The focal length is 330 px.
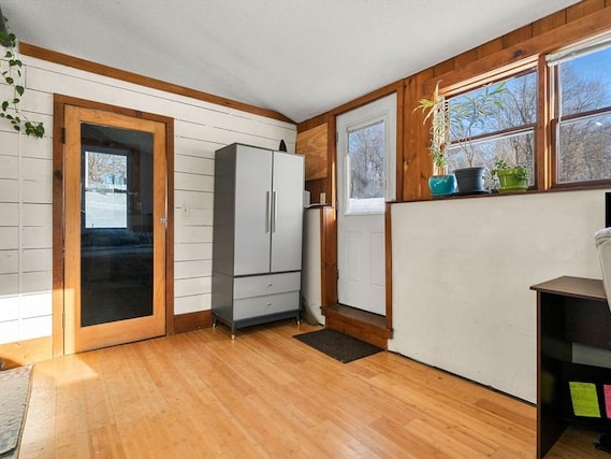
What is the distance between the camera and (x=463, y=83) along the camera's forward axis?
7.95ft

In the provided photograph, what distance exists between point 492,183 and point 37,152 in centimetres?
346

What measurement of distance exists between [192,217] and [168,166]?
541 millimetres

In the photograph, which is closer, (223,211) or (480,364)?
(480,364)

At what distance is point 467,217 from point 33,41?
3.48 meters

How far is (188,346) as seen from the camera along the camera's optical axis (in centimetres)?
290

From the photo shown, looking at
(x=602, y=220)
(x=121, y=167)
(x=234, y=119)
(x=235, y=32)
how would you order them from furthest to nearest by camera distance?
(x=234, y=119), (x=121, y=167), (x=235, y=32), (x=602, y=220)

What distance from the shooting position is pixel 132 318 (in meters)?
3.02

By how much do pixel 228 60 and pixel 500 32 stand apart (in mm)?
2137

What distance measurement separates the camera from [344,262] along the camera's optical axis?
137 inches

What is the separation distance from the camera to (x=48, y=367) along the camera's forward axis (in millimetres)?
2513

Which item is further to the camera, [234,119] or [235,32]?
[234,119]

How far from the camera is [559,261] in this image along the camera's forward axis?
69.6 inches

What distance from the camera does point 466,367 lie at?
2.17 m

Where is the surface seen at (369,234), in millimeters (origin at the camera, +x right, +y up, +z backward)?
(644, -52, -3216)

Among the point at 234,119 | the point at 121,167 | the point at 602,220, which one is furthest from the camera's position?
the point at 234,119

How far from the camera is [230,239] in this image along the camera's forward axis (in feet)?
10.2

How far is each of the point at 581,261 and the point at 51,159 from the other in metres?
3.70

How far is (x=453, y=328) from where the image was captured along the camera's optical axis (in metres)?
2.25

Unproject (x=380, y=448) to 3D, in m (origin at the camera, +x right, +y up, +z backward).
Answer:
(0.36, -1.04, -1.53)

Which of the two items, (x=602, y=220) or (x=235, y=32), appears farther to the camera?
(x=235, y=32)

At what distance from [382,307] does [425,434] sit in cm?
149

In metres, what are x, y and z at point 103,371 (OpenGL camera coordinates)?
(-1.46, -1.03, -2.43)
